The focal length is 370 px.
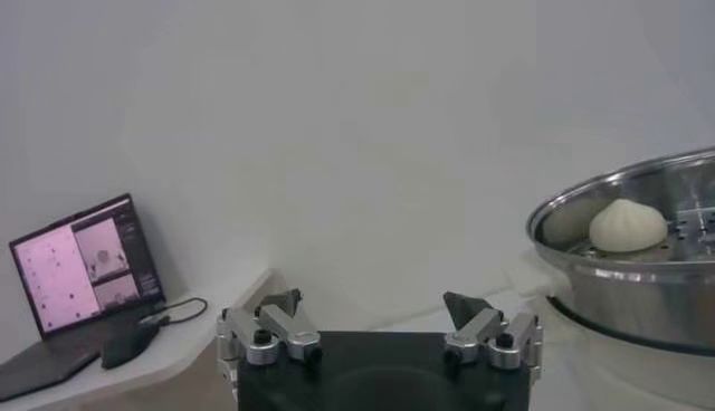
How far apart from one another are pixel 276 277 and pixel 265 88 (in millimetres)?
399

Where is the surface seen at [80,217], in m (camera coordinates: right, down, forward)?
(-0.631, 0.023, 0.825)

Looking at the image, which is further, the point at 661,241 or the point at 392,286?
the point at 392,286

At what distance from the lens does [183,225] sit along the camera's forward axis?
2.705 feet

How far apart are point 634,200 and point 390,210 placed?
400mm

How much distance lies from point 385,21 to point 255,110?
1.005 feet

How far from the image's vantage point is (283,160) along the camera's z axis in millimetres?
756

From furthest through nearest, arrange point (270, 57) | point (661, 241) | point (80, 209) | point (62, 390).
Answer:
point (80, 209), point (270, 57), point (62, 390), point (661, 241)

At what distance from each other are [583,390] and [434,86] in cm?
52.2

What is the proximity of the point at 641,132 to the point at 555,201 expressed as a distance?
31.3cm

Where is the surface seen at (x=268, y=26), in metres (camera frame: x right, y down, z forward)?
(-0.176, -0.351, 0.710)

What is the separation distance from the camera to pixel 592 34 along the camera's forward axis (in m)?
0.612

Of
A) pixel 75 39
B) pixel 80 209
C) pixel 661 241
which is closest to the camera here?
pixel 661 241

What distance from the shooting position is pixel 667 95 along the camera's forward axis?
2.002 ft

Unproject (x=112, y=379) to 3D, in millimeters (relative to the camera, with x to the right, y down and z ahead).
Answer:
(-343, 239, 505)

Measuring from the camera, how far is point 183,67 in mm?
755

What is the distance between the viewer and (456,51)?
659mm

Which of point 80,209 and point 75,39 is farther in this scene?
point 80,209

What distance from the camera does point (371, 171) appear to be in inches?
28.76

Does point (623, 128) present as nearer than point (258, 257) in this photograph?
Yes

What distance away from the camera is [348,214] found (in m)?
0.756

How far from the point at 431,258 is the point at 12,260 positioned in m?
1.028

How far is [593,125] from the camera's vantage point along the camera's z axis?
64.2 cm
